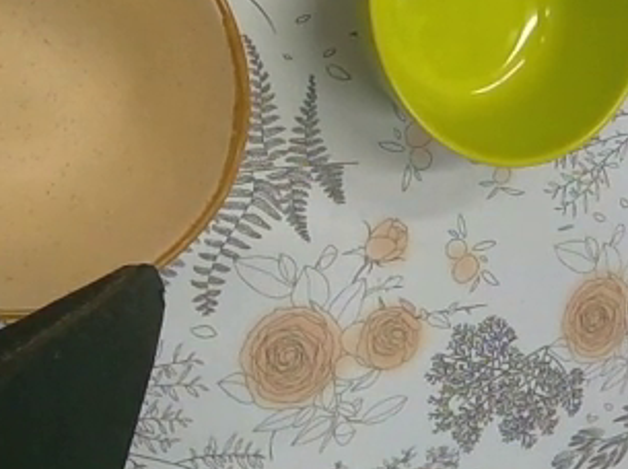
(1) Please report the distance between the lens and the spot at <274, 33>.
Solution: Approximately 28.5cm.
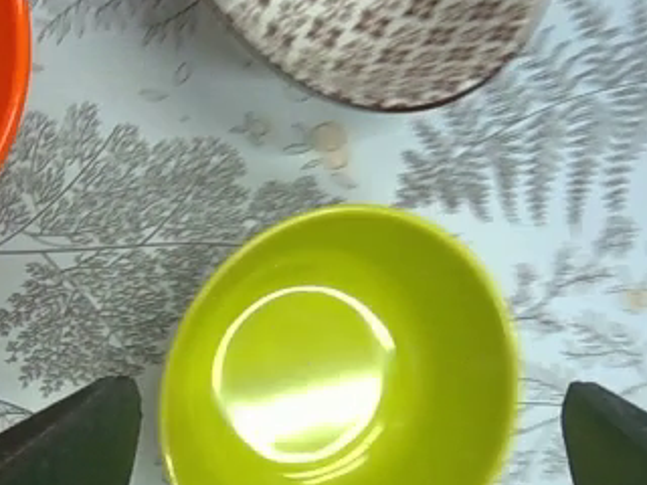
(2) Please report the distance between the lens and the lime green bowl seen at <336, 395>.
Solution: Approximately 27.4cm.
